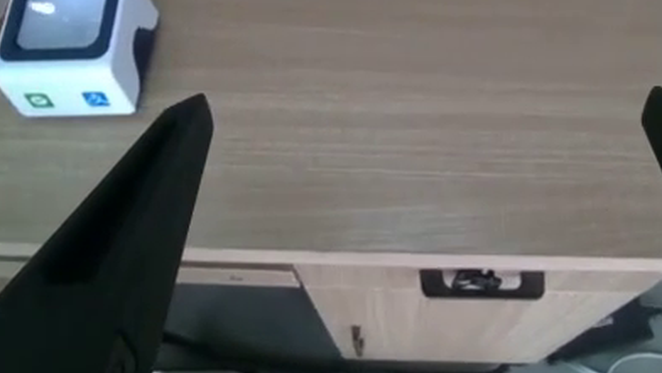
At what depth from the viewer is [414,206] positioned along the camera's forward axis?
41.9cm

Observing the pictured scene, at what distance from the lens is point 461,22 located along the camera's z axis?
49.1cm

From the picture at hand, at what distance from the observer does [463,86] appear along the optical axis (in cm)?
46.1

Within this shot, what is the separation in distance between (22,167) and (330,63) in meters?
0.26

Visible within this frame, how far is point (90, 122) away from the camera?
1.555 feet

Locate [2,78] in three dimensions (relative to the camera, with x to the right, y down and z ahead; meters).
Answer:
(-0.249, -0.084, 0.437)

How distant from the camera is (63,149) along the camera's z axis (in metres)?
0.47

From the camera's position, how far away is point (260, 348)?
43.29 inches

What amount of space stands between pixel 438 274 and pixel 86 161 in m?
0.30

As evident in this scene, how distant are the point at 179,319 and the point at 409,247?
2.756 feet

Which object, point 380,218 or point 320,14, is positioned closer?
point 380,218

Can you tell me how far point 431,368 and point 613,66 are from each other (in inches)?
29.55

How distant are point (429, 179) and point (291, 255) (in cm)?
12.0

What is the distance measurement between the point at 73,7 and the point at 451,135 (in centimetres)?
32.0

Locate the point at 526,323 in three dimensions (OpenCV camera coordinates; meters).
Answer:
(0.242, 0.169, 0.677)

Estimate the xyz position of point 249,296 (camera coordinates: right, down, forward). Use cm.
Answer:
(-15.8, 21.6, 114.2)

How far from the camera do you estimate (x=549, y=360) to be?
104.8 cm

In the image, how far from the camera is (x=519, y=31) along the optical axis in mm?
482

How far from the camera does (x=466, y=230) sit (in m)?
0.41
